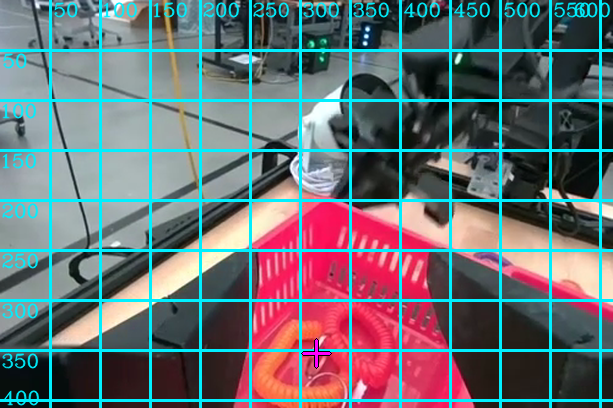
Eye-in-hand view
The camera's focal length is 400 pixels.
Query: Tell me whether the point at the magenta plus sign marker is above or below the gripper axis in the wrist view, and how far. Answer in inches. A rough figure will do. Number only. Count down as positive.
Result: 3
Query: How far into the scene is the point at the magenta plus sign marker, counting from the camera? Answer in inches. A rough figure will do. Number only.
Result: 8
